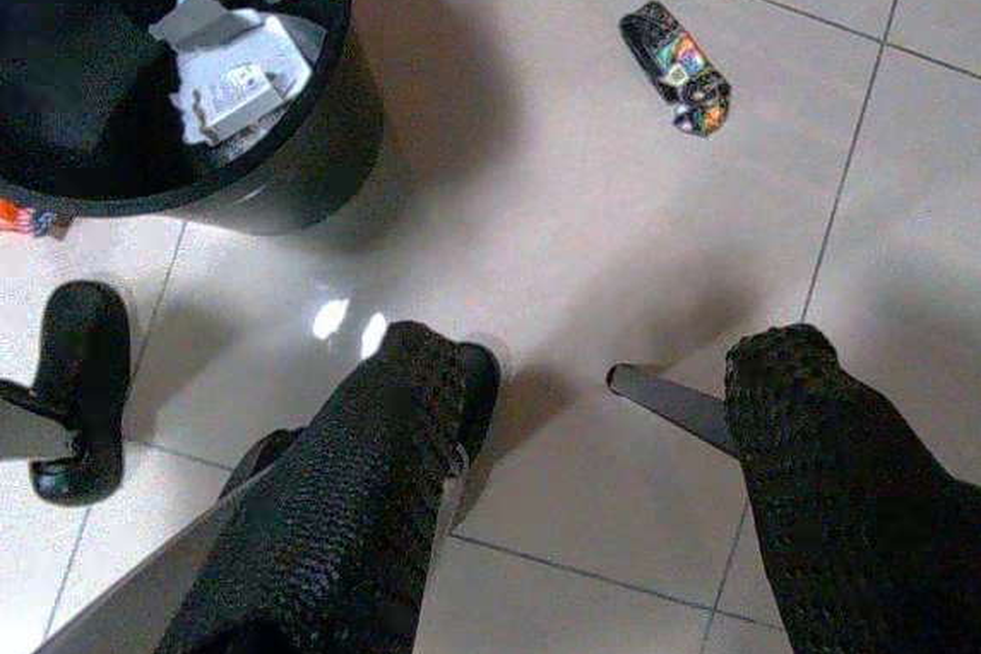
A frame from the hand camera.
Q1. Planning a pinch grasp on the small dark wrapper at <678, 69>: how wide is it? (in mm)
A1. Approx. 50 mm.

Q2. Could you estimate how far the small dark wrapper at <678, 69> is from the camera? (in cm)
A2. Approx. 60.7 cm.

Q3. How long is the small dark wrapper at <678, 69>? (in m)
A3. Approx. 0.127 m.

